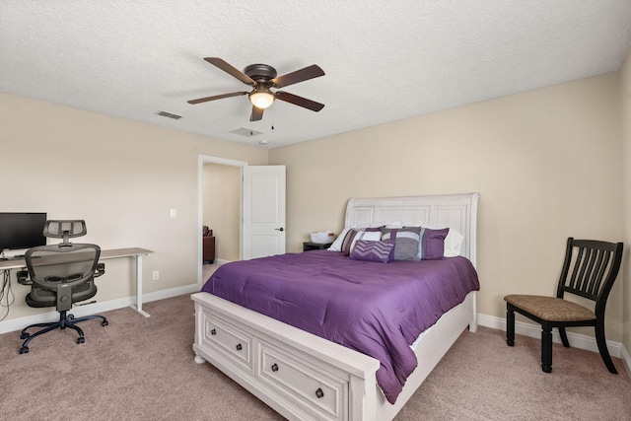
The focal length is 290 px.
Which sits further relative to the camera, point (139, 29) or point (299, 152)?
point (299, 152)

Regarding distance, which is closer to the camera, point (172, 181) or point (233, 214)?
point (172, 181)

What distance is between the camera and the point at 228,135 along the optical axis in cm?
471

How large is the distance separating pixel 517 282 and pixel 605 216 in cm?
96

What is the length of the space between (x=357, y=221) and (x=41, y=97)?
396 cm

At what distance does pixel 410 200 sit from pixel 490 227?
0.93 metres

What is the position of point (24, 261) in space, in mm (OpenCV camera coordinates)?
(-2814, 495, 2818)

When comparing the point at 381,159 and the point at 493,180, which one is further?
the point at 381,159

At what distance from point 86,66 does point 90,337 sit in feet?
8.38

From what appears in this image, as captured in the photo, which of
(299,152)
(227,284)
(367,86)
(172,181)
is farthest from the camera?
(299,152)

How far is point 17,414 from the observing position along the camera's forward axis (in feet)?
5.97

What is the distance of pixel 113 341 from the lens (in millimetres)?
2836

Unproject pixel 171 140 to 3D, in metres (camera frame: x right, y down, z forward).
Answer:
(-2.16, -1.05, 4.36)

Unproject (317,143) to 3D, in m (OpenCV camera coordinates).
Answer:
(0.04, -1.13, 4.91)

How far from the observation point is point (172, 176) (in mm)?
4387

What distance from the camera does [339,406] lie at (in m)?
1.52

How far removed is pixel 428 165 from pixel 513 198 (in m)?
1.00

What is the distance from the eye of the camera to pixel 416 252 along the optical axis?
9.79 ft

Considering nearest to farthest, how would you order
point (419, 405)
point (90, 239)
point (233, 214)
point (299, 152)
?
point (419, 405) < point (90, 239) < point (299, 152) < point (233, 214)

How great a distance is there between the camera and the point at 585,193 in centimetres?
269

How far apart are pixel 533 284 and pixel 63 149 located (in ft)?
17.7

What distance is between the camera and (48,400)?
1.96m

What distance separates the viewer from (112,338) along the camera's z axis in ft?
9.52
